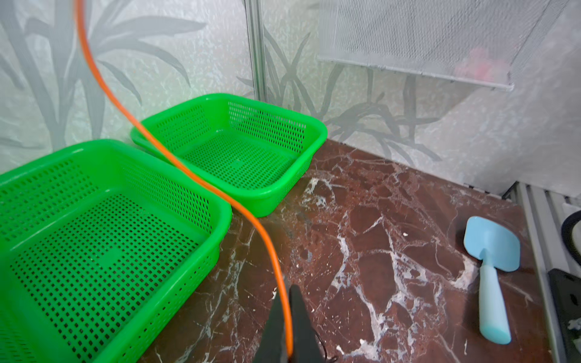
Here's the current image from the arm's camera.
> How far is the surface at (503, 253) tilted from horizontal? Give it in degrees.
9 deg
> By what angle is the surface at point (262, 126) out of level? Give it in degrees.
78 deg
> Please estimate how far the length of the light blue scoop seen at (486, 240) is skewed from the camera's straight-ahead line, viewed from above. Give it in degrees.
37 deg
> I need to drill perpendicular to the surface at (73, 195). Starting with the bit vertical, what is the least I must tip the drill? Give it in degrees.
77 deg
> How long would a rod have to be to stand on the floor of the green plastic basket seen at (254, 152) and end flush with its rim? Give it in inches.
3.6 inches
